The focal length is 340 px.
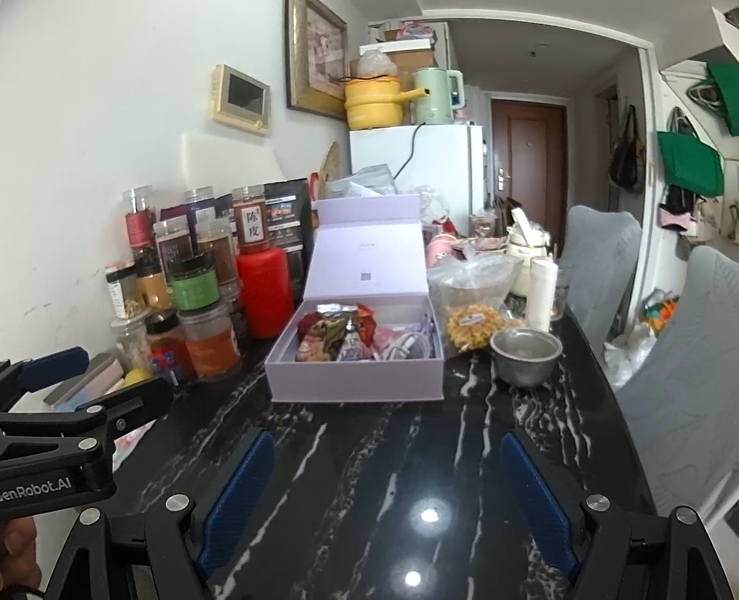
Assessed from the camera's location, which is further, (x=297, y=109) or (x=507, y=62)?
(x=507, y=62)

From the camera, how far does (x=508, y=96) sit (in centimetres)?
317.4

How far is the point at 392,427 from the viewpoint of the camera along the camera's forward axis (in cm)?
36.3

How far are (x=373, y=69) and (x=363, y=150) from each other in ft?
1.095

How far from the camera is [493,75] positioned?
2682 mm

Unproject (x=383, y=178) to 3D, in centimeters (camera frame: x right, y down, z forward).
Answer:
(3.2, -31.7, 84.9)

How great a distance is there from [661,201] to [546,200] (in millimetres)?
2297

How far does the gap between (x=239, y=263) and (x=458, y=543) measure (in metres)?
0.512

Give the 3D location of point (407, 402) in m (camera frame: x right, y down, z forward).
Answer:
(0.046, 0.126, 0.403)

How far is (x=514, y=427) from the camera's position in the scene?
340mm

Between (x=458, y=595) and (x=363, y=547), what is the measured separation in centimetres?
8.8

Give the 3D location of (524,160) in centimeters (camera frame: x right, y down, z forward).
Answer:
(177.9, -169.3, 348.1)

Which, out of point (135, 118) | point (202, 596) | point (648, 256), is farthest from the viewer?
point (648, 256)

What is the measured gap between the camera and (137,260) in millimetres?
492

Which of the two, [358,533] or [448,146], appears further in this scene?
[448,146]

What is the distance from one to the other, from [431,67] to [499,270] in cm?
113.1

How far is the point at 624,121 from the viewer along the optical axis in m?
1.657

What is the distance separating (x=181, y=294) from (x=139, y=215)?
7.47 inches

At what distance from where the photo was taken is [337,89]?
1.164 m

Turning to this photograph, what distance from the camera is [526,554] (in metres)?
0.193

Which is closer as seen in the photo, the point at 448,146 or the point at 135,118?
the point at 135,118

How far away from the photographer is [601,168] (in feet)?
8.267

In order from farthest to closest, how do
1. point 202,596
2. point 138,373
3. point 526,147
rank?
point 526,147
point 138,373
point 202,596
